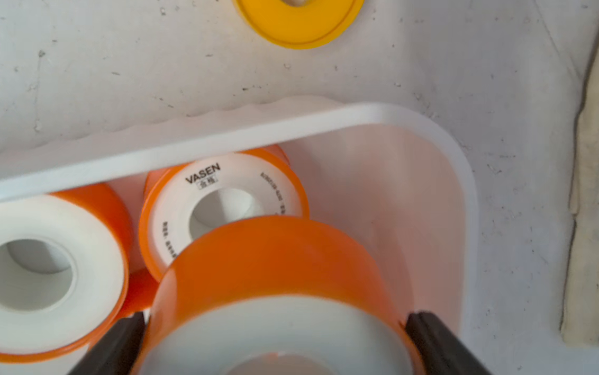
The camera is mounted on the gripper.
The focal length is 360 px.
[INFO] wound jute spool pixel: can't see any wound jute spool
[INFO] est. distance the plain orange spool located at (x=20, y=274) to the spot at pixel (x=515, y=155): 10 inches
[INFO] Euclidean the storage box located at (x=122, y=157)–the spot at pixel (x=0, y=351): 4 inches
